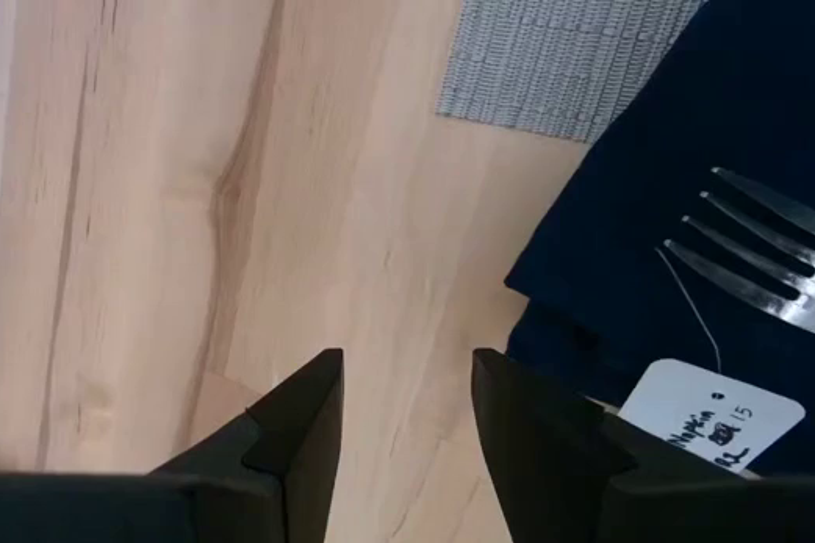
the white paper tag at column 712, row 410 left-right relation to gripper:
right
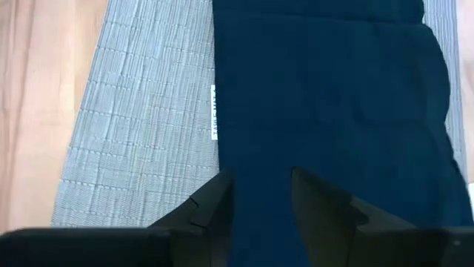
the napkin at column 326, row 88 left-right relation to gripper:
right
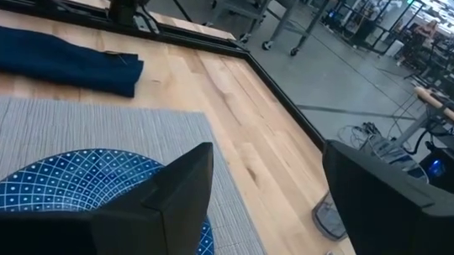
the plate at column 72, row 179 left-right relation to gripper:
left
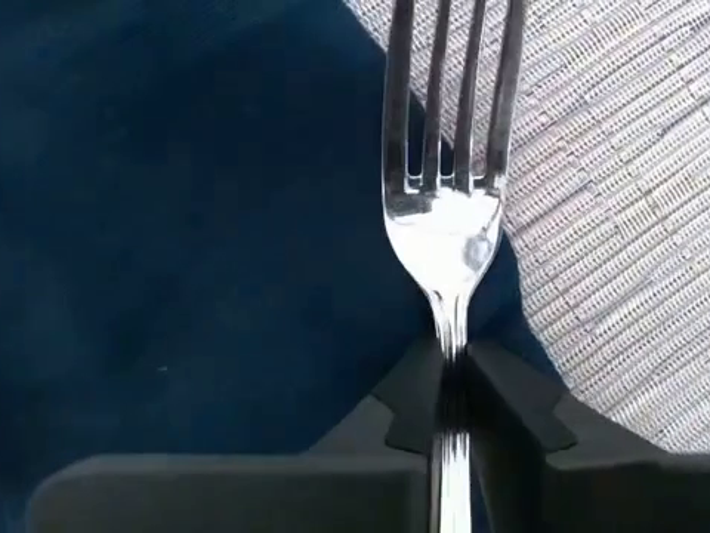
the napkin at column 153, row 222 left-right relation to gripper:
left
